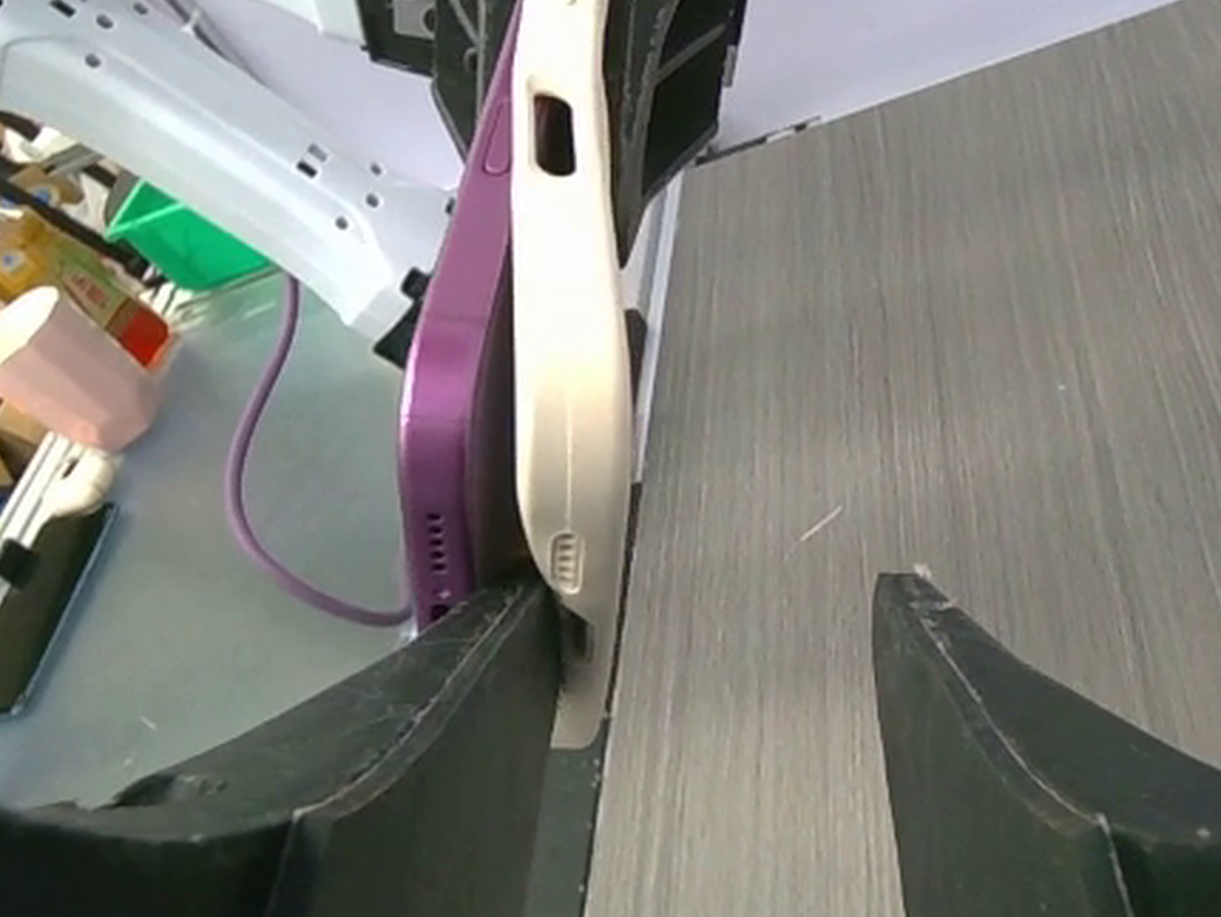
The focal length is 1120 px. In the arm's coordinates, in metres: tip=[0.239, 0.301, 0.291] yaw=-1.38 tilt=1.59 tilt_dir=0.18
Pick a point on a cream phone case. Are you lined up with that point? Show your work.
Cream phone case: pixel (575, 401)
Going straight down, the gripper lands at: (713, 592)
Error right in the image ≈ 0.004 m
Error up in the image ≈ -0.006 m (measured parallel to the ground, though from here the point appears above the landing spot)
Image right, in the arm's axes = (cos(yaw), sin(yaw)) = (cos(-1.38), sin(-1.38)) = (0.190, -0.982)
Image up, in the arm's axes = (-sin(yaw), cos(yaw)) = (0.982, 0.190)
Move = error right × image right + error up × image up = 0.004 × (0.190, -0.982) + (-0.006) × (0.982, 0.190) = (-0.005, -0.005) m
Goal = tip + move = (0.239, 0.301) + (-0.005, -0.005) = (0.234, 0.296) m
Length of the move = √((-0.005)² + (-0.005)²) = 0.007 m
Lined up (within 0.02 m)? 0.007 < 0.02, so yes
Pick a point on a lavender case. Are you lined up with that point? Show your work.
Lavender case: pixel (461, 518)
Going straight down, the gripper lands at: (713, 592)
Error right in the image ≈ -0.012 m
Error up in the image ≈ -0.012 m (measured parallel to the ground, though from here the point appears above the landing spot)
Image right, in the arm's axes = (cos(yaw), sin(yaw)) = (cos(-1.38), sin(-1.38)) = (0.190, -0.982)
Image up, in the arm's axes = (-sin(yaw), cos(yaw)) = (0.982, 0.190)
Move = error right × image right + error up × image up = -0.012 × (0.190, -0.982) + (-0.012) × (0.982, 0.190) = (-0.014, 0.010) m
Goal = tip + move = (0.239, 0.301) + (-0.014, 0.010) = (0.225, 0.311) m
Length of the move = √((-0.014)² + 0.010²) = 0.017 m
Lined up (within 0.02 m)? 0.017 < 0.02, so yes
